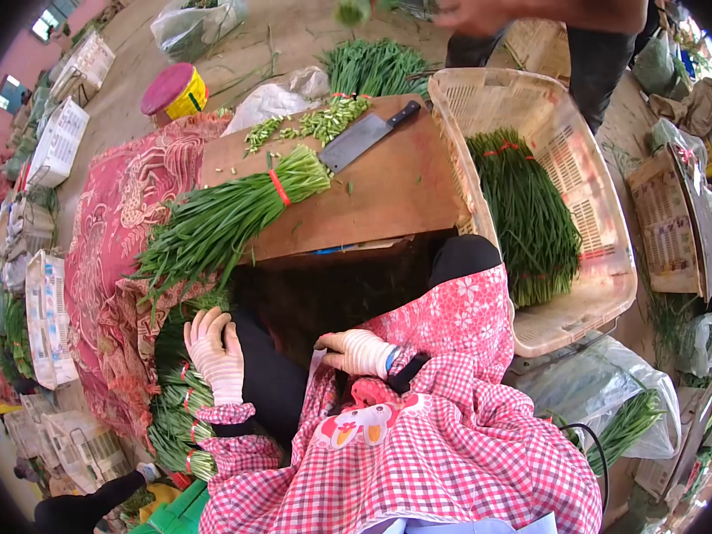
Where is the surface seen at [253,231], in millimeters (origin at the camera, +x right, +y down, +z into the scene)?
(-213, -75, 539)

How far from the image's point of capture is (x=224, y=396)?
14.32 inches

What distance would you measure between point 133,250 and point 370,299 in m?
0.706

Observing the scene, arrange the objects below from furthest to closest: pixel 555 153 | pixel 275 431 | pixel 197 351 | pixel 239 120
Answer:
pixel 239 120
pixel 555 153
pixel 275 431
pixel 197 351

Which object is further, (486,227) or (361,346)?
(486,227)

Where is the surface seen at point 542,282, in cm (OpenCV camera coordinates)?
(61.0, 4.9, 74.2)

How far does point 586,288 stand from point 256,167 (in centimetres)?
104.1

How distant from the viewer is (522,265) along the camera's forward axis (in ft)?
2.297

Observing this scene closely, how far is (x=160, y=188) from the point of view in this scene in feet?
2.145

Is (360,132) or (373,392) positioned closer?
(373,392)

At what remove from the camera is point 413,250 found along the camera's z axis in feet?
2.760

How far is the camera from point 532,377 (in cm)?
49.5

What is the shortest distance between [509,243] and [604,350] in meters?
0.411

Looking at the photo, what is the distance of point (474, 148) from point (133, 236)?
3.539 feet

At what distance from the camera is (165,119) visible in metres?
0.902

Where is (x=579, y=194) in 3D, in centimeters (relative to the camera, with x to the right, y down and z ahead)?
(68.8, -22.6, 60.9)

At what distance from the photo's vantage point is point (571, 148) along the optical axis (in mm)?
574

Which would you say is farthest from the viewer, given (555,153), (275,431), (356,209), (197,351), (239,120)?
(239,120)

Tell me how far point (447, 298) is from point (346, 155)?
1.258 ft

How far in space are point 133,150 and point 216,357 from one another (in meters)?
1.075

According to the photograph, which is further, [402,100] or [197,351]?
[402,100]

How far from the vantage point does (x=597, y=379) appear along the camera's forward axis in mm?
371

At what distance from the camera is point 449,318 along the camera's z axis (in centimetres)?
40.0
